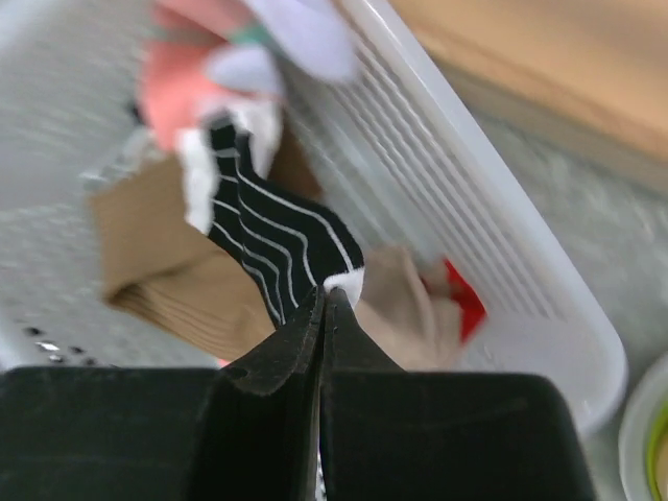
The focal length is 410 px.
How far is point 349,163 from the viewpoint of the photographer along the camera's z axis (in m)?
0.30

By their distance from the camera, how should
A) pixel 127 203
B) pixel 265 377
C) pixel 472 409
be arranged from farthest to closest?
pixel 127 203
pixel 265 377
pixel 472 409

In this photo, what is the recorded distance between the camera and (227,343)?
0.923ft

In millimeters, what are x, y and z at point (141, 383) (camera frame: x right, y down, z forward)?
(-16, 11, 33)

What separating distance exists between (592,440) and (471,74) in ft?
0.97

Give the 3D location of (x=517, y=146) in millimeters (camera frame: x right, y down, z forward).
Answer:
(131, -76, 305)

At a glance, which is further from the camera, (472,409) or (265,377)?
(265,377)

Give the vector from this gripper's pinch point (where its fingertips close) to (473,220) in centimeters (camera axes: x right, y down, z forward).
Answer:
(8.1, -3.4, 8.6)

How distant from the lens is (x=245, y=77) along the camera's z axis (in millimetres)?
229

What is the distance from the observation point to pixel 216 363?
307mm

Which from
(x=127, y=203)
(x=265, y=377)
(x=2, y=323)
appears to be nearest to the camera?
(x=265, y=377)

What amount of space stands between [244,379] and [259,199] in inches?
5.09

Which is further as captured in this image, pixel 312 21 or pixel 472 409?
pixel 312 21

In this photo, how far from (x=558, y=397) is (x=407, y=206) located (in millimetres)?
265

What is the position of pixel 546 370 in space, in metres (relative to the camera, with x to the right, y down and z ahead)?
(0.118, 0.070, 0.236)

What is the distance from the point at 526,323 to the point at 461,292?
5.1 cm

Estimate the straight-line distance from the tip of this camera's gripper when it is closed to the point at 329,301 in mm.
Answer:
20

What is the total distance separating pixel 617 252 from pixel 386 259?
184 millimetres

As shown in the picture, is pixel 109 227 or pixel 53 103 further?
pixel 109 227

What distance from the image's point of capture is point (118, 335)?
12.45 inches

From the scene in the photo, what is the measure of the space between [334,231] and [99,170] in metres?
0.23

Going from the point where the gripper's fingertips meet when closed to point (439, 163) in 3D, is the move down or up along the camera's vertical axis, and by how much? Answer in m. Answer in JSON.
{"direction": "up", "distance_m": 0.066}

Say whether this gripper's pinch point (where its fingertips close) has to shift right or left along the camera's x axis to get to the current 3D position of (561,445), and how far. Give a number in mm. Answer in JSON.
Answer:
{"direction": "right", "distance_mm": 22}

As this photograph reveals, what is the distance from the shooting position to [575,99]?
254 mm

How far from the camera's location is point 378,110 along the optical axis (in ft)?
0.81

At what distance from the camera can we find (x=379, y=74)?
222 mm

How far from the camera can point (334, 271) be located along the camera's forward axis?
5.93 inches
